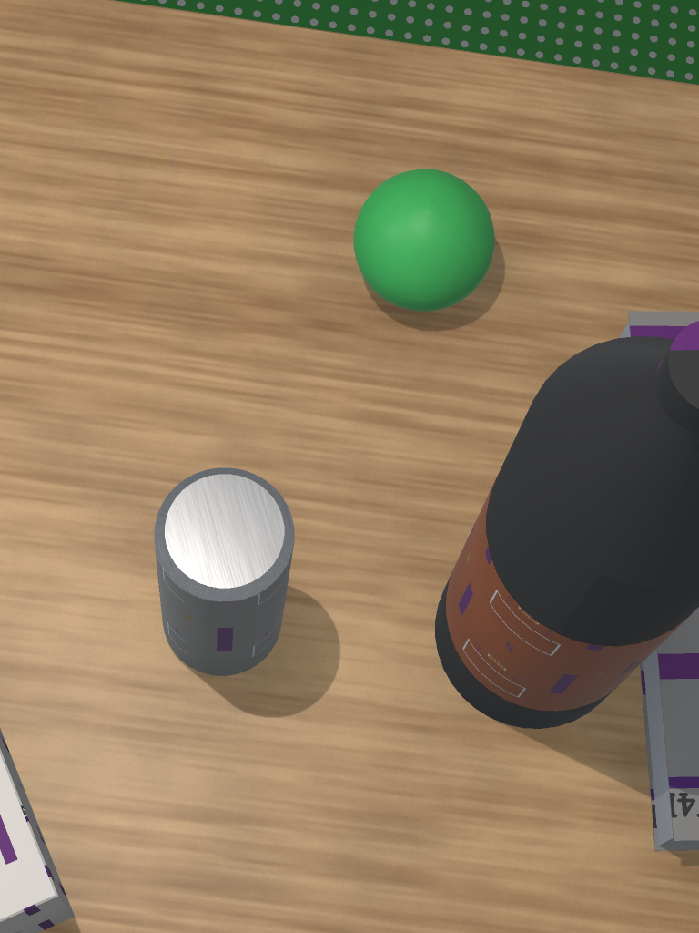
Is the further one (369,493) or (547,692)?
(369,493)

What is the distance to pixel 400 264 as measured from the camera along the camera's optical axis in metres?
0.787

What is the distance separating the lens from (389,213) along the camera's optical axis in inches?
31.01

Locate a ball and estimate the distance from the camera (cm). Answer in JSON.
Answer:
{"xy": [424, 240], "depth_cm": 78.2}

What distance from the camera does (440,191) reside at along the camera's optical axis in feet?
2.585

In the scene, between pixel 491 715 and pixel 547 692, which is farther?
pixel 491 715

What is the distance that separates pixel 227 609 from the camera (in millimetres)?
660

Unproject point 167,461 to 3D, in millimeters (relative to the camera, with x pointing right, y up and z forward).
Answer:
(-84, 2, 804)

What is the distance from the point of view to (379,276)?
0.798 meters

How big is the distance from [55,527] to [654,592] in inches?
12.82

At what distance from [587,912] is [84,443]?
307mm

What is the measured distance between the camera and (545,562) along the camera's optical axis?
1.905ft

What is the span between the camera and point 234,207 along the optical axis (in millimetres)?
850

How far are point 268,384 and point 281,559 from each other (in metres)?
0.182

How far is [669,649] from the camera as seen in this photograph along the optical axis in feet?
2.485

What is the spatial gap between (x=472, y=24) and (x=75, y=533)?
119.8 centimetres

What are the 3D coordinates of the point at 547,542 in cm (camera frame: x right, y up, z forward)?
(6.5, -2.5, 56.8)

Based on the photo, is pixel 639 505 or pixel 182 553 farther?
pixel 182 553
